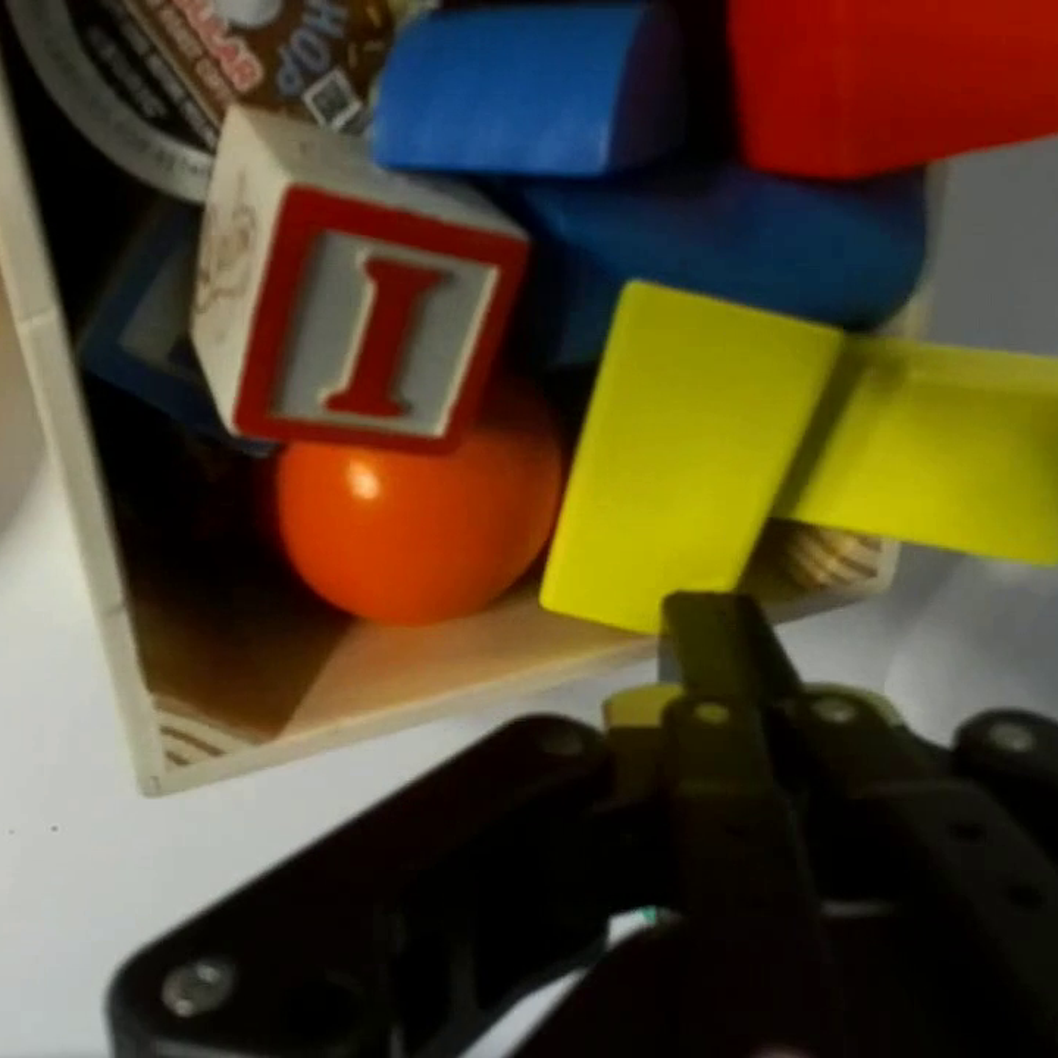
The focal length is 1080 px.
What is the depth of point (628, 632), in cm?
17.4
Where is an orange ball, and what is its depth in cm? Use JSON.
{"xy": [413, 531], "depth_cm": 15.7}
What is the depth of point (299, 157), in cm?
11.7
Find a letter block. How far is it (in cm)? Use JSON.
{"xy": [360, 266], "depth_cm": 11.5}
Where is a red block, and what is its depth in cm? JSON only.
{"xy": [883, 83], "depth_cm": 13.0}
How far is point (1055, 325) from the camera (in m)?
0.265
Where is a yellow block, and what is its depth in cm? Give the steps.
Location: (713, 369)
Edge pixels: (581, 438), (777, 493)
Apparent span = sqrt((777 - 581)**2 + (493 - 438)**2) = 204 px
Real span ~ 2.9 cm
Distance from the camera = focal length * real span / apparent span = 1080 * 2.9 / 204 = 15.4 cm
